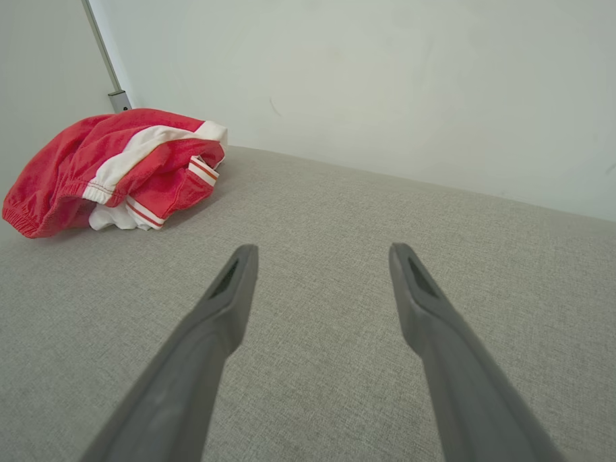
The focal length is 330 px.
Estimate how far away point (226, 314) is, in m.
0.080
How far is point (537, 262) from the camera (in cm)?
25.3
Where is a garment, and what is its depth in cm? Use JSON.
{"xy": [122, 169], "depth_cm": 29.6}
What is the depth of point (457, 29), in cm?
42.3
